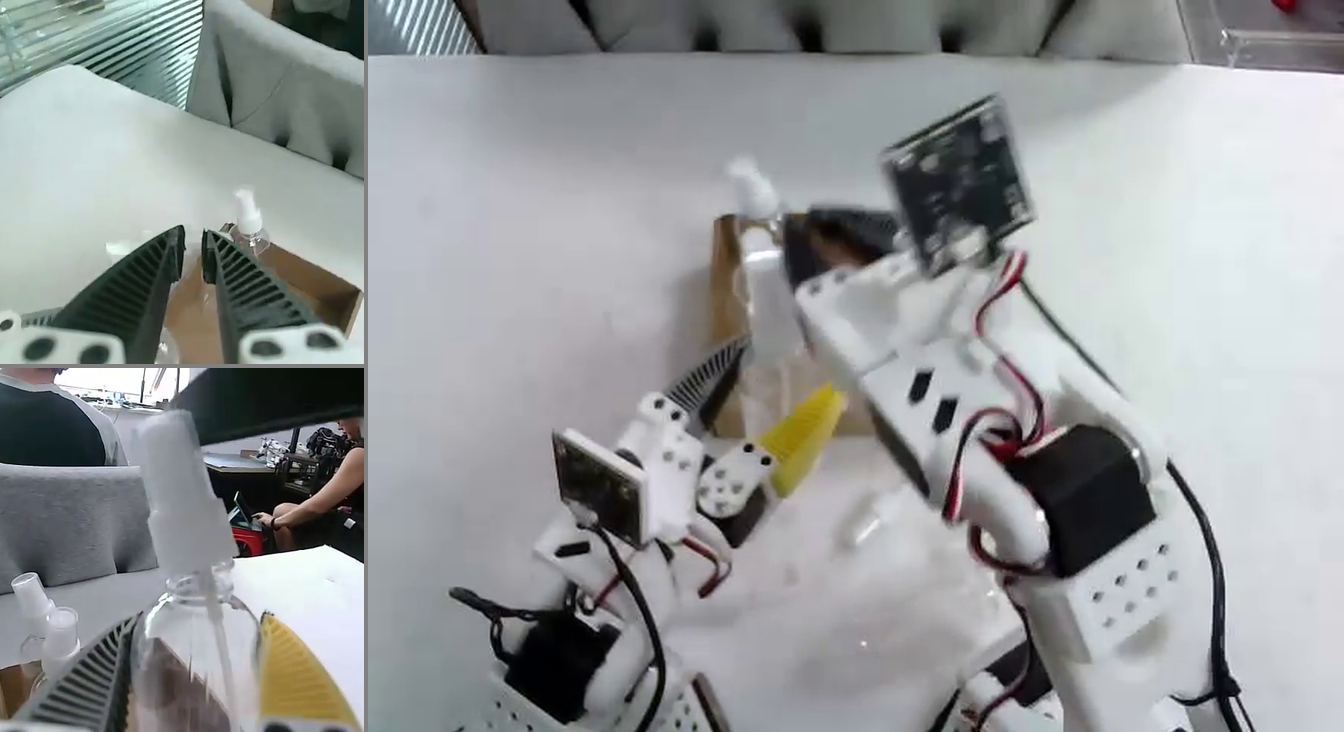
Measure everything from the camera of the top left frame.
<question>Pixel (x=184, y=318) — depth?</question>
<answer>About 364 millimetres</answer>
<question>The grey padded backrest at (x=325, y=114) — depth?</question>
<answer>About 442 millimetres</answer>
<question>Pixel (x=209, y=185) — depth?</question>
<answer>About 480 millimetres</answer>
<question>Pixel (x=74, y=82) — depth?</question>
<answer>About 678 millimetres</answer>
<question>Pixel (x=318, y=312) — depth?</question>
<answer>About 357 millimetres</answer>
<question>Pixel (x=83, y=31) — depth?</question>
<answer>About 826 millimetres</answer>
